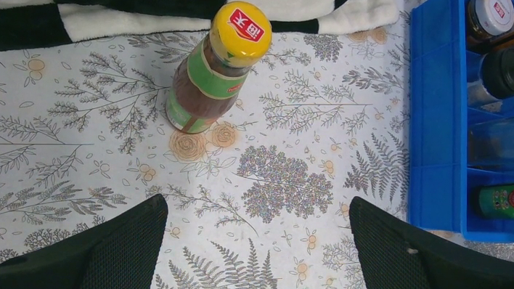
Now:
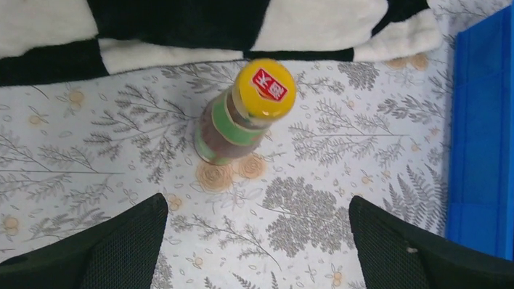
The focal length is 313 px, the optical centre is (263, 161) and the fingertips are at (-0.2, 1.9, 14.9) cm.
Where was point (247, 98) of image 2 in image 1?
[226, 37]
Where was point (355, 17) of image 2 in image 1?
out of view
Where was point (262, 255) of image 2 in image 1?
[239, 223]
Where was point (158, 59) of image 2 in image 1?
[124, 26]
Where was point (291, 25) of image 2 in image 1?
out of view
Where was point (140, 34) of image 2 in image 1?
out of view
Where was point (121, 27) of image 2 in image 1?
out of view
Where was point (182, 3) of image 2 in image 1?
out of view
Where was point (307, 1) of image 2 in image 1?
out of view
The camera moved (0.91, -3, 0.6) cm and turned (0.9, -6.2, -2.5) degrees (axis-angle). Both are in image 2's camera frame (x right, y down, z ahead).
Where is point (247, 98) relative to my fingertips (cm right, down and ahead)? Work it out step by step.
Match in image 1: (226, 37)
Lens distortion: small
Corrected for the turn = (226, 37) rotated by (-0.9, 6.2, 2.5) degrees = (265, 43)
Parallax in y = 43 − 98 = -55 px
Pixels from centre = 43 − 161 = -118 px
Depth = (focal length × move down − pixels from centre × move ahead) / parallax = (313 × (-3) − (-118) × 0.6) / (-55) = (-939 − (-70.8)) / (-55) = -868.2 / (-55) = 15.8 cm
Right of the camera = (x − centre x) × depth / focal length = (247 − 263) × 15.8 / 313 = -0.8 cm
Down from the camera = (y − centre y) × depth / focal length = (98 − 161) × 15.8 / 313 = -3.2 cm
From the fingertips = (right, down, depth) − fingertips = (-0.8, -3.2, 15.8) − (-0.2, 1.9, 14.9) = (-0.6, -5.1, 0.9) cm
If I closed now, would that point be between the fingertips? no
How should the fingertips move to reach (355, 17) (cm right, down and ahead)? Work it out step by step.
Match in image 1: out of view, so can't triangulate
Depth ≈ 30.3 cm
Right of the camera ≈ 9.0 cm
Down from the camera ≈ -14.1 cm
From the fingertips = (right, down, depth) − fingertips = (9.0, -14.1, 30.3) − (-0.2, 1.9, 14.9) = (9.2, -16.0, 15.4) cm
If I closed now, would that point be between the fingertips? no
